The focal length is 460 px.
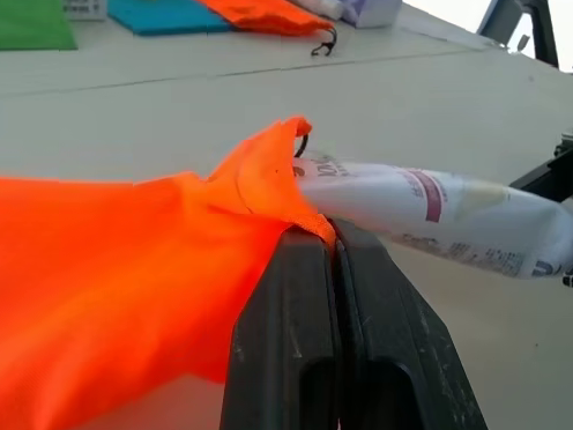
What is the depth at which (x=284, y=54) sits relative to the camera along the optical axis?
49.1 centimetres

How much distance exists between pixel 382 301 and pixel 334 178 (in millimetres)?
71

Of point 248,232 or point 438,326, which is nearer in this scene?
point 438,326

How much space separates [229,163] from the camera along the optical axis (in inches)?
5.19

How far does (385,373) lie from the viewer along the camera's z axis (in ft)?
0.202

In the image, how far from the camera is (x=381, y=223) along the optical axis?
0.157 m

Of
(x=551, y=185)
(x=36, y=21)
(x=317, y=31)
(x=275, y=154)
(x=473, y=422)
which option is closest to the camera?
(x=473, y=422)

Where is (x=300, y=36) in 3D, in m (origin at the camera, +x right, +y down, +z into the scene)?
(0.018, -0.223, 0.558)

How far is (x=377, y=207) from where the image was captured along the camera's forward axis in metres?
0.150

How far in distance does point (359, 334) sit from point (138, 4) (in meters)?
0.543

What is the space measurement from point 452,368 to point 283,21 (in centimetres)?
53.0

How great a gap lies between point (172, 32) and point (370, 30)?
0.337 metres

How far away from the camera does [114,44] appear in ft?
1.336

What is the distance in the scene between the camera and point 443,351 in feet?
0.210

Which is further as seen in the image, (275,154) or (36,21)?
(36,21)

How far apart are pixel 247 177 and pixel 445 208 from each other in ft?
0.280

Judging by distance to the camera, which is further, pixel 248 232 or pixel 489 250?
pixel 489 250

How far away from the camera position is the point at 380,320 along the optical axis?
0.066m

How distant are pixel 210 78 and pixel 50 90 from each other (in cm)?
13.3

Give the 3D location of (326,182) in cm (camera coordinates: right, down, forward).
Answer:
(1.1, -1.0, 13.3)

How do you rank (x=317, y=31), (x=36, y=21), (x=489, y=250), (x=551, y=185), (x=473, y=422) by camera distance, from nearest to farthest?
(x=473, y=422) → (x=489, y=250) → (x=551, y=185) → (x=36, y=21) → (x=317, y=31)

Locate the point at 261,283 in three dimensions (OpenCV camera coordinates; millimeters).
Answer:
(-4, 11, 73)

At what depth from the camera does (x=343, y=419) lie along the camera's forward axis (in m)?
0.067
